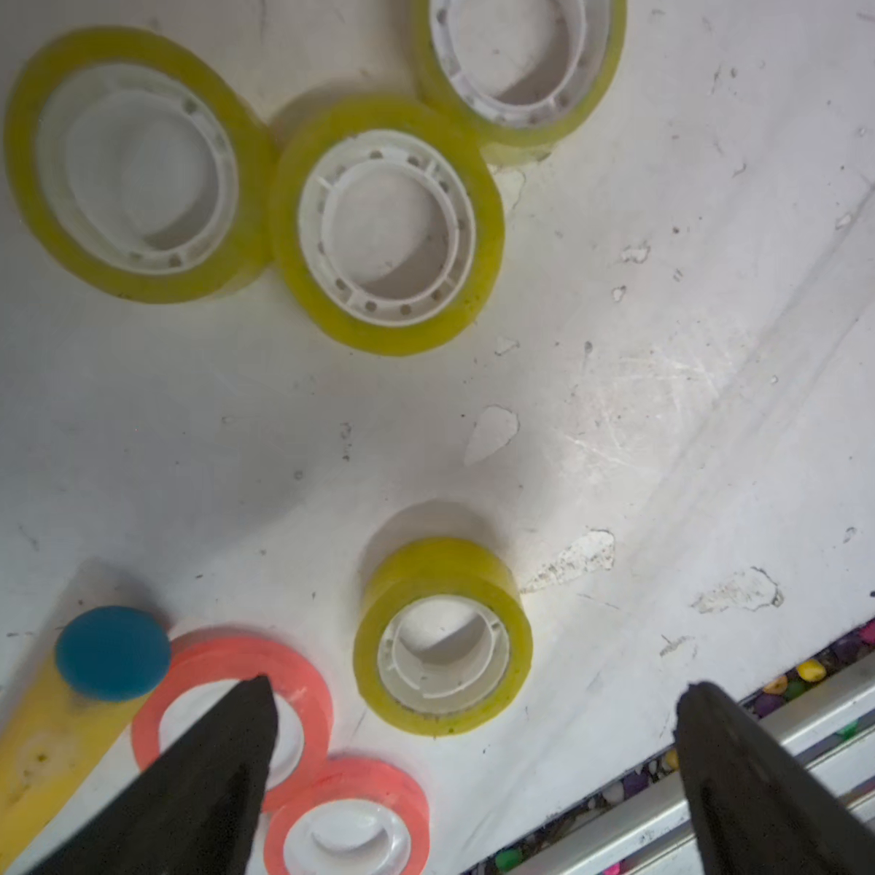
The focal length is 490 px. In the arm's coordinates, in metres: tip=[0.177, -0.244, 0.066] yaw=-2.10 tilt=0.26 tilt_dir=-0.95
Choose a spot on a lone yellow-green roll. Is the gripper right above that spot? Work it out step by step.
Lone yellow-green roll: at (445, 566)
Going straight down, the gripper lands at: (469, 607)
Error right in the image: about -0.007 m
Error up in the image: about 0.010 m
Image right, in the arm's axes = (cos(yaw), sin(yaw)) = (cos(-2.10), sin(-2.10)) = (-0.505, -0.863)
Image up, in the arm's axes = (-sin(yaw), cos(yaw)) = (0.863, -0.505)
Move = error right * image right + error up * image up = -0.007 * (-0.505, -0.863) + 0.010 * (0.863, -0.505) = (0.012, 0.001) m
New position = tip + move = (0.177, -0.244) + (0.012, 0.001) = (0.189, -0.243) m
Distance to move = sqrt(0.012^2 + 0.001^2) = 0.012 m
Lined up (within 0.02 m)? 0.012 < 0.02, so yes
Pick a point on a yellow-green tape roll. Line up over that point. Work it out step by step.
Yellow-green tape roll: at (442, 636)
Going straight down, the gripper lands at: (469, 607)
Error right in the image: about -0.008 m
Error up in the image: about -0.021 m
Image right, in the arm's axes = (cos(yaw), sin(yaw)) = (cos(-2.10), sin(-2.10)) = (-0.505, -0.863)
Image up, in the arm's axes = (-sin(yaw), cos(yaw)) = (0.863, -0.505)
Move = error right * image right + error up * image up = -0.008 * (-0.505, -0.863) + (-0.021) * (0.863, -0.505) = (-0.014, 0.018) m
New position = tip + move = (0.177, -0.244) + (-0.014, 0.018) = (0.163, -0.226) m
Distance to move = sqrt((-0.014)^2 + 0.018^2) = 0.023 m
Lined up to begin with (within 0.02 m)? 0.023 >= 0.02, so no
